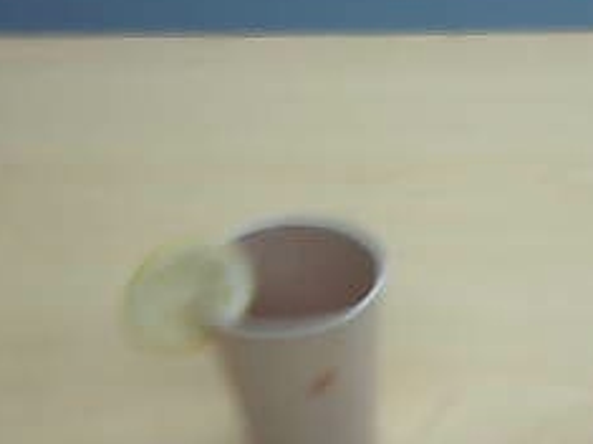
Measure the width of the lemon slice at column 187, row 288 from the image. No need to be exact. Probably around 5 cm.
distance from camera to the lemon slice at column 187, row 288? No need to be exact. About 42 cm from the camera.
